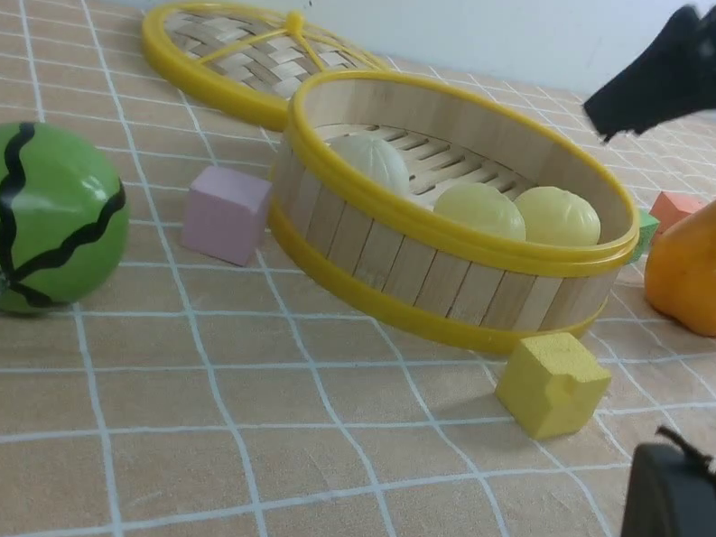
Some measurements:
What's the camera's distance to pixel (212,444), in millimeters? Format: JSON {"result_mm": 313}
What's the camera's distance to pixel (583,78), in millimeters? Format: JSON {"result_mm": 947}
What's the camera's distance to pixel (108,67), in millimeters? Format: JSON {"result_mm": 575}
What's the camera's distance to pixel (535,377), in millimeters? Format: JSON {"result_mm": 372}
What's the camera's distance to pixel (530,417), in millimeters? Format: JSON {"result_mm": 376}
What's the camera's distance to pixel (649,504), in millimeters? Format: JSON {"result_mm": 106}
